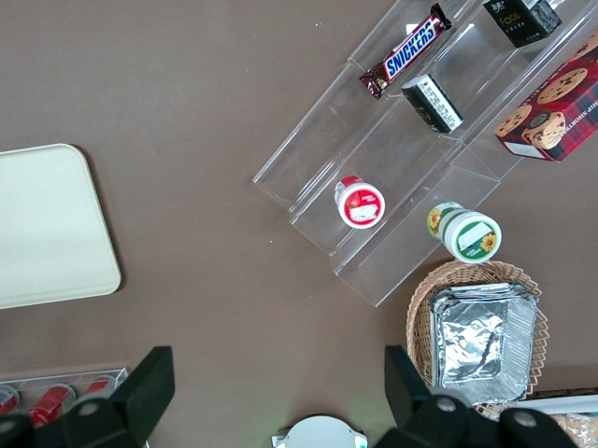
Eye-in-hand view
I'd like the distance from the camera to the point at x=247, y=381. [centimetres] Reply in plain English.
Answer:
The z-distance from the camera to the point at x=247, y=381 is 70.8 cm.
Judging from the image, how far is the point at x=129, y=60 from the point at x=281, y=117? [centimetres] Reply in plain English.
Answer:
Between the point at x=129, y=60 and the point at x=281, y=117, the distance is 23.3 cm.
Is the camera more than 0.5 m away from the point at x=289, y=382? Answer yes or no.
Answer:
Yes.
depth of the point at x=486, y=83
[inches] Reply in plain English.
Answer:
The camera sees the point at x=486, y=83 at a depth of 22.1 in.
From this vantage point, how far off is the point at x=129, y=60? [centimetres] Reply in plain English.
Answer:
The point at x=129, y=60 has a depth from the camera of 54.2 cm.
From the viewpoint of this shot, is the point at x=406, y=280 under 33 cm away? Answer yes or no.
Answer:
No.
